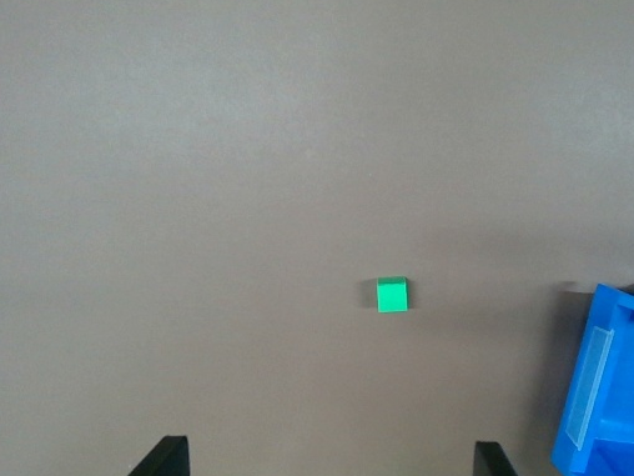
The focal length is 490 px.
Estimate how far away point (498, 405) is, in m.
0.65
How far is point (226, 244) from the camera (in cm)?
60.6
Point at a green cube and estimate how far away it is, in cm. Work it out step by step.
Location: (392, 289)
Opposite edges: (392, 277), (392, 311)
Size in pixels = 311 − 277 = 34 px
True size ≈ 4.3 cm
Distance = focal length × true size / size in pixels = 490 × 4.3 / 34 = 62.0 cm
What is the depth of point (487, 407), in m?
0.65
